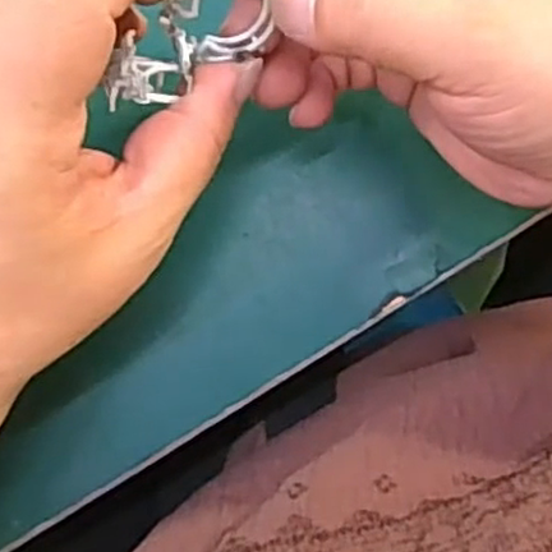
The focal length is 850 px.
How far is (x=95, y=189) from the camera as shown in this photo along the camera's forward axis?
0.664ft

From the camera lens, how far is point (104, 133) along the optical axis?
211mm

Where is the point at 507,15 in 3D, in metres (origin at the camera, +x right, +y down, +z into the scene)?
(0.054, -0.060, 0.187)

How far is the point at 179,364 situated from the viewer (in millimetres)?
287

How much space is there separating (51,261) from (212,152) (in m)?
0.049

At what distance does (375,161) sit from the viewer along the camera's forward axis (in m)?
0.282

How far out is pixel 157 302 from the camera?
28.9cm

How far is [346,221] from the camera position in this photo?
0.283m

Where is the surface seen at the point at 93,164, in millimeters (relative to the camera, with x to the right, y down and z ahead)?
(-42, -27, 203)

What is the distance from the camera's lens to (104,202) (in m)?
0.202

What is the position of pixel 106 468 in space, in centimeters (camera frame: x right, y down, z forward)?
(-5.3, 6.0, 28.4)

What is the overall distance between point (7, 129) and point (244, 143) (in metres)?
0.122

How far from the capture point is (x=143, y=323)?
0.951 feet

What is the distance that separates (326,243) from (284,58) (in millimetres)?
72

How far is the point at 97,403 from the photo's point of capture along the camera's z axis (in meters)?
0.287

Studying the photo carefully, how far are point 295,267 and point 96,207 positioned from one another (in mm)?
98
